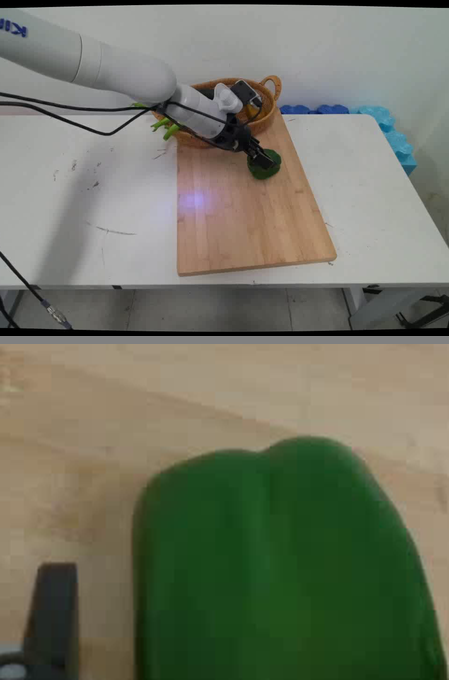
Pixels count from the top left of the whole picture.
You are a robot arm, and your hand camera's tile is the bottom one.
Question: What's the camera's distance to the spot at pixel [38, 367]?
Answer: I'd say 282 millimetres.

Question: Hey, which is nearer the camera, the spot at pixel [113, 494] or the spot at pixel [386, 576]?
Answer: I'd say the spot at pixel [386, 576].

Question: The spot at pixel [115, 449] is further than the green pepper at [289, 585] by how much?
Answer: Around 73 millimetres deeper.

